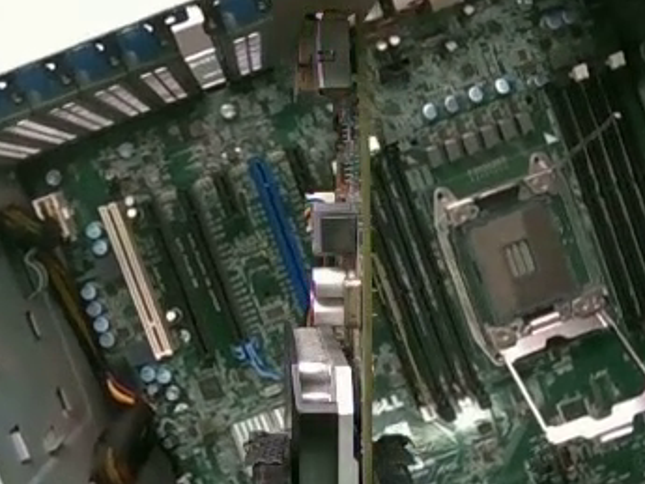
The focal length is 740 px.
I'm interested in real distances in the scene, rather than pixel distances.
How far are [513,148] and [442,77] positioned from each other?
5.4cm

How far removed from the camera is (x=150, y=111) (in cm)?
38.1

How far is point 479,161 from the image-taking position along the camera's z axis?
402 mm

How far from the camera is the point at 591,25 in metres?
0.403

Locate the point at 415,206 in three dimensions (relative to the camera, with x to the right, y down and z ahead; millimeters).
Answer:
(50, -19, 400)

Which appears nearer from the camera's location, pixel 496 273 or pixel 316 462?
pixel 316 462

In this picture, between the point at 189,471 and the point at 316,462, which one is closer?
the point at 316,462

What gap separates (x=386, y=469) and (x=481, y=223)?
0.281 m

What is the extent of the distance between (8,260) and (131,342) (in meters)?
0.086

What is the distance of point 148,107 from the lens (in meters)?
0.372

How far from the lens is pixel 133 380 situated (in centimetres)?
39.1

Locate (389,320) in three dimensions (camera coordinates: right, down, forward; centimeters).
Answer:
(3.6, 4.3, 40.2)

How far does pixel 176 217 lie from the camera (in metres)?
0.393

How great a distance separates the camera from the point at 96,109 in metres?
0.325

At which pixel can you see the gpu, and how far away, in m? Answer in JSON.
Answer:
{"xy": [326, 408], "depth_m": 0.135}

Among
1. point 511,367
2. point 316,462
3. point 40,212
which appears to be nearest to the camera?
point 316,462

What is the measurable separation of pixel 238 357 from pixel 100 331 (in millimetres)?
75

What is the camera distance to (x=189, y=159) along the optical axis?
39.2 cm
